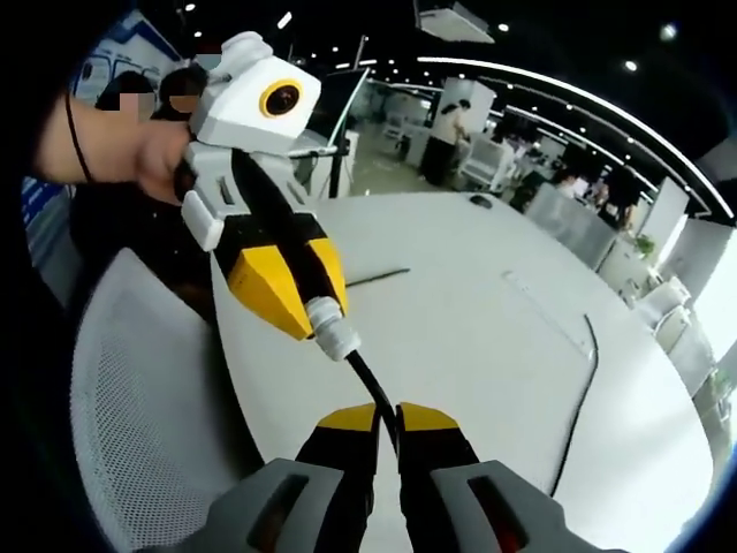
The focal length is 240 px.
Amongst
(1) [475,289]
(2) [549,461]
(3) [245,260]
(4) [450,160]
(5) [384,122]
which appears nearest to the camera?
(3) [245,260]

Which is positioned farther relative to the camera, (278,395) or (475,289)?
(475,289)

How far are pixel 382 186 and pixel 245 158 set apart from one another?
293.8 centimetres

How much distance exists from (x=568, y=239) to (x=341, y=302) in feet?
3.724

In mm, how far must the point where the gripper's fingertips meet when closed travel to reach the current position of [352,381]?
171

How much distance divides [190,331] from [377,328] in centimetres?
28.7

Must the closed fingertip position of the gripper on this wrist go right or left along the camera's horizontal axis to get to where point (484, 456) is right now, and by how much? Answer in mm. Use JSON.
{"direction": "right", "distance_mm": 124}

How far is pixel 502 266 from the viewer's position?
56.3 centimetres

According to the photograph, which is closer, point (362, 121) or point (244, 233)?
point (244, 233)

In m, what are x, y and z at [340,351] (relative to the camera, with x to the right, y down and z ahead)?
(-0.019, 0.033, 0.117)

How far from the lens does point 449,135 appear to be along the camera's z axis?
2849mm

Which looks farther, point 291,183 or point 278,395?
point 278,395

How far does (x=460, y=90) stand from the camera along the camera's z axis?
351.7cm

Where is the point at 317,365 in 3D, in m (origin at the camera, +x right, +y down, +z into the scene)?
(-0.078, 0.101, 0.291)

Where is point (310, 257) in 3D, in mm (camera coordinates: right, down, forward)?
(-39, -16, 135)

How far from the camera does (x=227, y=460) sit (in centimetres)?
18.1

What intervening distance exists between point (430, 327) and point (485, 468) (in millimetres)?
329

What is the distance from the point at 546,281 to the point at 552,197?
60.8cm

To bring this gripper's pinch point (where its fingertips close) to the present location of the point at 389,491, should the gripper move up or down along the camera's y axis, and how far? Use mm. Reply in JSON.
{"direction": "down", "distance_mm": 153}

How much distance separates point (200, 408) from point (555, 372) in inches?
21.66

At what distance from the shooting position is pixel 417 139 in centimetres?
358.3

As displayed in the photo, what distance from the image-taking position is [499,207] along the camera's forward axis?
95.1 cm

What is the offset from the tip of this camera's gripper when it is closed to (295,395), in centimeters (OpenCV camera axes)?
(-10.2, 6.7, 12.9)

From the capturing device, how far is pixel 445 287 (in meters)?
0.454

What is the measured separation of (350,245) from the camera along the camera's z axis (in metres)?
0.497

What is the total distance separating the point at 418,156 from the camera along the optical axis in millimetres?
3652

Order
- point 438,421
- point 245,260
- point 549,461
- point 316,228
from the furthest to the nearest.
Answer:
1. point 549,461
2. point 316,228
3. point 245,260
4. point 438,421
